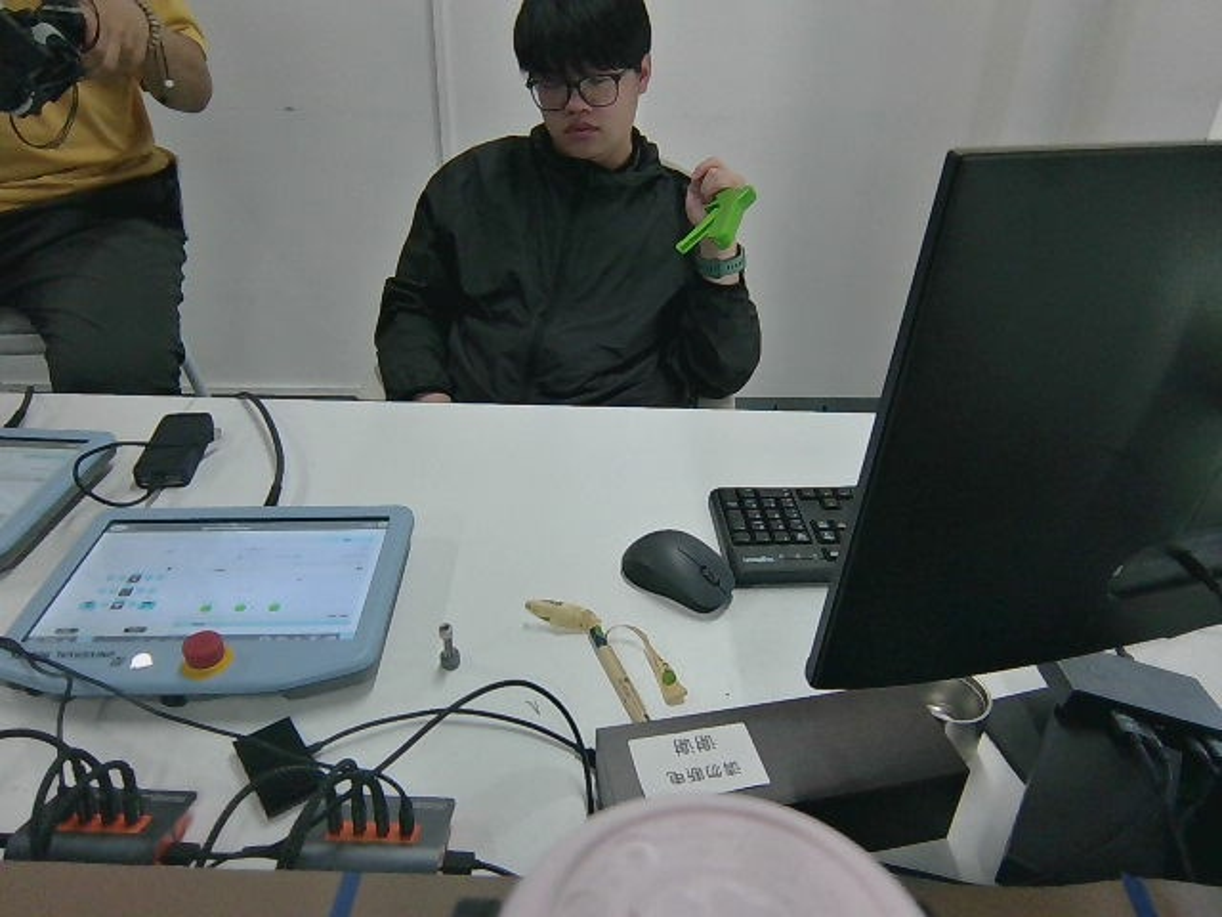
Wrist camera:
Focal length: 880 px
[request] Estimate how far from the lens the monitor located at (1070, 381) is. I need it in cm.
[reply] Approx. 41.6 cm.
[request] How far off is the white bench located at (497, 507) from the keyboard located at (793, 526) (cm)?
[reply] Approx. 29.7 cm.
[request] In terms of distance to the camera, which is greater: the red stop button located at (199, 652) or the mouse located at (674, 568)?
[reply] The mouse.
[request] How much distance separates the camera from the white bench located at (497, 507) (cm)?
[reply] Approx. 90.3 cm.
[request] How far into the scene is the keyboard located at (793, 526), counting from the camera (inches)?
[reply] Approx. 33.7 in.
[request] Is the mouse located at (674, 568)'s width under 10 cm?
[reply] Yes.
